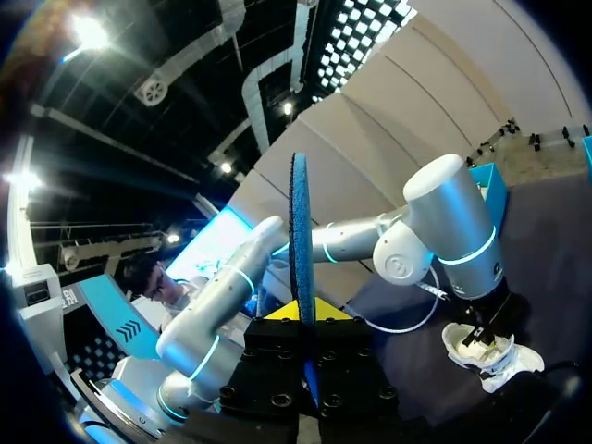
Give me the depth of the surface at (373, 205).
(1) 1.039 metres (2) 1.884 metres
(2)
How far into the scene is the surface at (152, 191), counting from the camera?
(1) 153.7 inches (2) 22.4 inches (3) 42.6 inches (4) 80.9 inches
(1)
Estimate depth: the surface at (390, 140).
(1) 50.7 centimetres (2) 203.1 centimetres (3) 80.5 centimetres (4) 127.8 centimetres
(2)
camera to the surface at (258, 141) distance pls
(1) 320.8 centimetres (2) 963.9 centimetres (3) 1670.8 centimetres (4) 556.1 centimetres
(4)
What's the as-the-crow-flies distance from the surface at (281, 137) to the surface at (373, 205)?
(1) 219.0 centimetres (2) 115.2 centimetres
(2)
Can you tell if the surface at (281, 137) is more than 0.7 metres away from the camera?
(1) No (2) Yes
(2)
